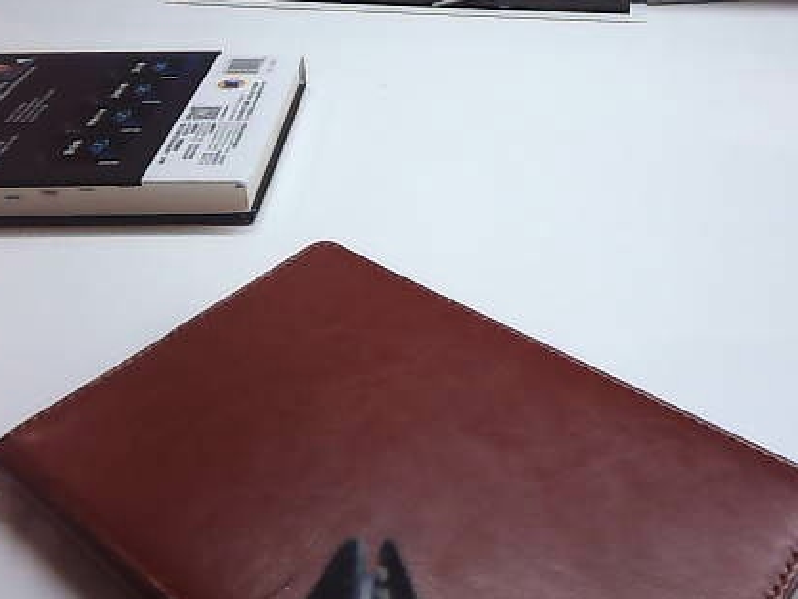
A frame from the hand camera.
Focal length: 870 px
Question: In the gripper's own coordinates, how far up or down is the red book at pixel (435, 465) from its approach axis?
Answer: In the end effector's frame, the vertical correction needed to align with the red book at pixel (435, 465) is 122 millimetres down.

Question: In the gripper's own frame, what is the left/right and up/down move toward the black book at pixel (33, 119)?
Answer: To center the black book at pixel (33, 119) on the tool axis, the gripper moves 222 millimetres left and 128 millimetres down.

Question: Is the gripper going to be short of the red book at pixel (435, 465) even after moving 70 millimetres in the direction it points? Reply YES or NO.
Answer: YES.

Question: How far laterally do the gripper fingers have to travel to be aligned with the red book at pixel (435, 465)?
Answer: The side offset from the fingertips to the red book at pixel (435, 465) works out to 4 millimetres right.

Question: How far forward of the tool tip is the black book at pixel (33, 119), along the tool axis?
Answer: The gripper's remaining advance to be level with the black book at pixel (33, 119) is 364 millimetres.

